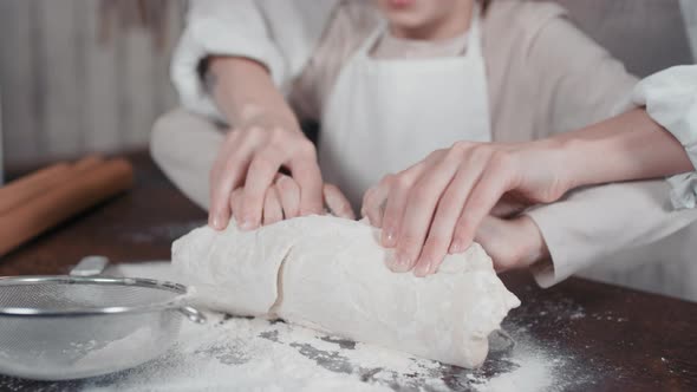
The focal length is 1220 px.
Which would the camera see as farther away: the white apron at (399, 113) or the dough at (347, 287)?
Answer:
I think the white apron.
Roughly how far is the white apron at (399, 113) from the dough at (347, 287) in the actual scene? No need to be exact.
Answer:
Around 50 cm.
